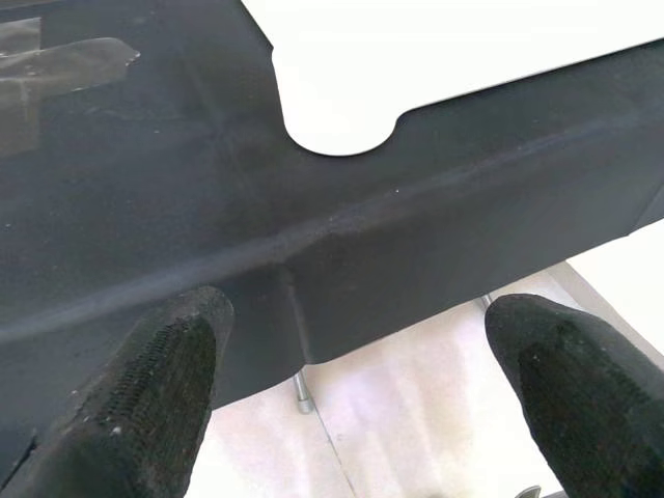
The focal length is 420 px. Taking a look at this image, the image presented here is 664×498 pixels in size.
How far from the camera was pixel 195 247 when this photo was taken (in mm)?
184

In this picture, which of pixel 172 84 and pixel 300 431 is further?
pixel 300 431

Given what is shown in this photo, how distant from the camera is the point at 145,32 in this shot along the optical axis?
0.932ft

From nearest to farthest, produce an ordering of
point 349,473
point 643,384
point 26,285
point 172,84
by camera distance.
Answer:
1. point 643,384
2. point 26,285
3. point 172,84
4. point 349,473

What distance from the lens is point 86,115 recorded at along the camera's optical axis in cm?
23.3

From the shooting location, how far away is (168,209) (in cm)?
19.5

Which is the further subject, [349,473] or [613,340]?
[349,473]

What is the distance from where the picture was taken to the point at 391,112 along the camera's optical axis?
215mm

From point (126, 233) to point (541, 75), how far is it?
0.806 ft

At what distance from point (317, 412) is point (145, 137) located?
0.71 metres

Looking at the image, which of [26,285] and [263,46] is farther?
[263,46]

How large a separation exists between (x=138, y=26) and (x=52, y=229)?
0.580ft

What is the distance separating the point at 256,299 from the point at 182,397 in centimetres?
13.0

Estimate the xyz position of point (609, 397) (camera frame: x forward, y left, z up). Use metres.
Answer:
(0.065, -0.042, -0.024)

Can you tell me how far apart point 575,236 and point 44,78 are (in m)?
0.35

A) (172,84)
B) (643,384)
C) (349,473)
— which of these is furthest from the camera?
(349,473)

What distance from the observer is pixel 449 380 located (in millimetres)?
852

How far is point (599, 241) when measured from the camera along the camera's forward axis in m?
0.30

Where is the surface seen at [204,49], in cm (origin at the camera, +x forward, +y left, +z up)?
(27.1, 8.7, 12.7)

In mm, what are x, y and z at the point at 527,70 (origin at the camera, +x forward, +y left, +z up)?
(236, -107, 99)

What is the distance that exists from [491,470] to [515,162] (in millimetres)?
737

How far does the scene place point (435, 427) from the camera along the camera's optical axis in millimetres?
802

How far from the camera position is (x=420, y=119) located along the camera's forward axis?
8.90 inches
